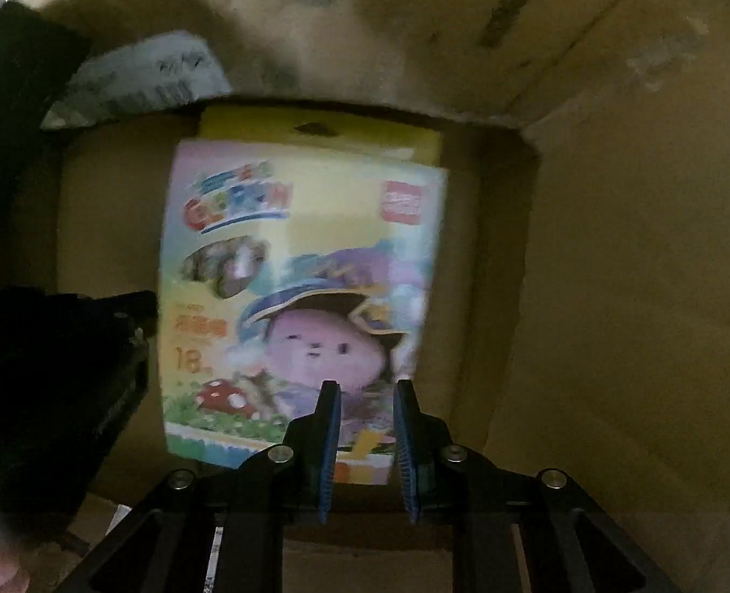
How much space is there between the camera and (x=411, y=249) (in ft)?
0.478

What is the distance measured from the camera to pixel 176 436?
15.3 centimetres

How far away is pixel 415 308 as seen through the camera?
15.0 cm

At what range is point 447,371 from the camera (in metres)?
0.177

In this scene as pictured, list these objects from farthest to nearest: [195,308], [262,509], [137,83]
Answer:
[195,308], [137,83], [262,509]

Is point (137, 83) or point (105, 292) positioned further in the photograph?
point (105, 292)

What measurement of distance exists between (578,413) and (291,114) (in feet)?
0.598

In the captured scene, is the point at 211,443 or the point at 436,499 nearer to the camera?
the point at 436,499

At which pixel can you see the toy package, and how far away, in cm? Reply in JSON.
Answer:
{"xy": [302, 284], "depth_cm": 14.6}

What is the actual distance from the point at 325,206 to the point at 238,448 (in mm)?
131

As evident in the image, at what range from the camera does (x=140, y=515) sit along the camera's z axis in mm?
45

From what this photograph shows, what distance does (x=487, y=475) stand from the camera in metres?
0.063

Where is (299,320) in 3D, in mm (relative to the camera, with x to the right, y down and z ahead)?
(-29, 11, 148)

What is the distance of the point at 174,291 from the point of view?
0.142 metres

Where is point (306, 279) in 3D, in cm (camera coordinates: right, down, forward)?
(-2.6, -0.8, 14.5)

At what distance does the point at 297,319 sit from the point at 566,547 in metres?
0.133

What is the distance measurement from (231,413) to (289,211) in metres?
0.104

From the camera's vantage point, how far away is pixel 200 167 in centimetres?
13.3
